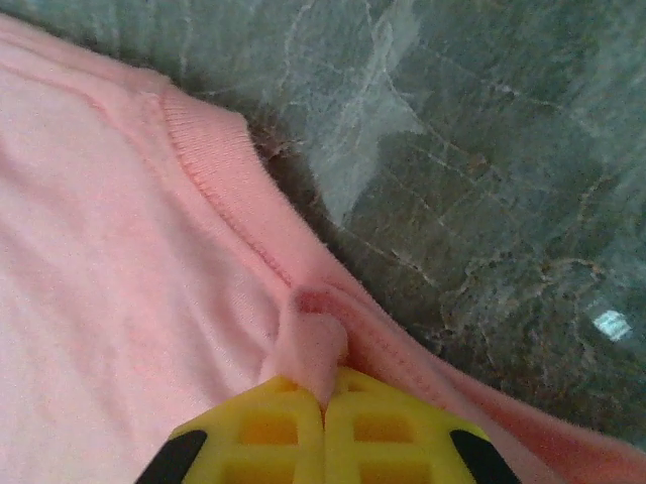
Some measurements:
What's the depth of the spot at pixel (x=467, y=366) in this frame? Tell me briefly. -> 94 mm, roughly.
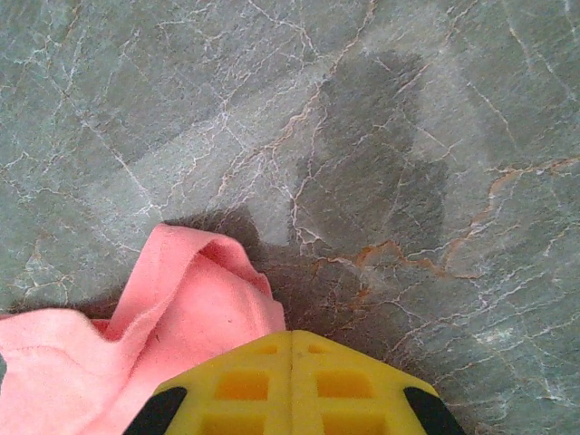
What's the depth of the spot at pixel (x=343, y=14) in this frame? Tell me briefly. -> 101 mm, roughly.
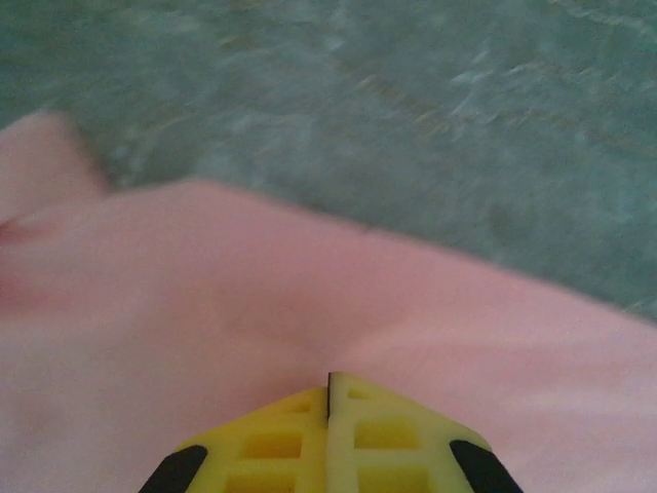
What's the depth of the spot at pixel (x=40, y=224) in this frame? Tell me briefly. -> 91 mm, roughly.
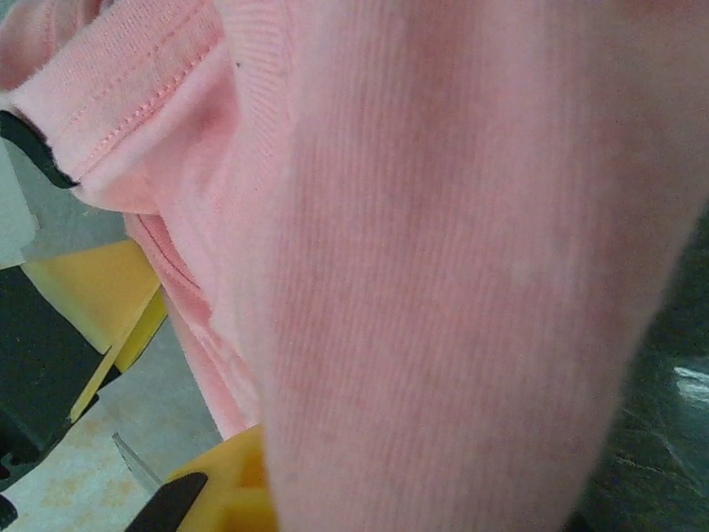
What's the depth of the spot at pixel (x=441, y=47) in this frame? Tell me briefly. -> 70 mm, roughly.
